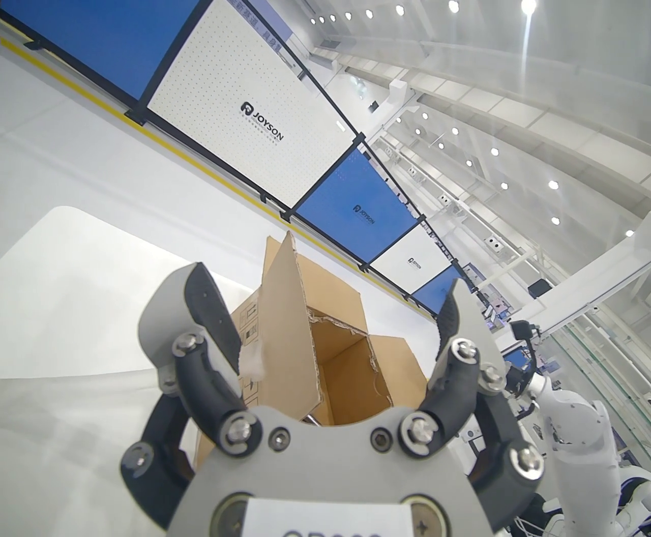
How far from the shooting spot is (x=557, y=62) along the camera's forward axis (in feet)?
16.85

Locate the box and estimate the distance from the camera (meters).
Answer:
(305, 325), 0.230 meters

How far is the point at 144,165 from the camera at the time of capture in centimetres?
152.7

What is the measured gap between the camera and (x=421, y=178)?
27.710 ft

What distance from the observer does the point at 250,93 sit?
6.055 feet

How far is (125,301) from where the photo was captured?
0.38 m

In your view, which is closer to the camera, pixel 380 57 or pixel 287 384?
pixel 287 384

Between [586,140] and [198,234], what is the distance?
875.6 centimetres

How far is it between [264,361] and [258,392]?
0.04m

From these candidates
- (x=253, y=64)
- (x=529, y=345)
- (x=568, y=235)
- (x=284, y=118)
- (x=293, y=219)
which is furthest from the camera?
(x=568, y=235)

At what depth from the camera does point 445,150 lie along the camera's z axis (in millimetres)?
8980

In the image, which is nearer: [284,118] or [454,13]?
[284,118]

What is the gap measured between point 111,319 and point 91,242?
0.15m

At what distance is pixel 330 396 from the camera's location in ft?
1.90

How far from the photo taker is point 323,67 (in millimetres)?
9069

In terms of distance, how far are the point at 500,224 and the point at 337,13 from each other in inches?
394.46

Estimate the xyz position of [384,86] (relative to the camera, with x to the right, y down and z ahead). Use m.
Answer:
(1.937, -6.729, 8.715)

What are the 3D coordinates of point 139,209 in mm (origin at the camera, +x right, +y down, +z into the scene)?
(-1059, -328, 1290)
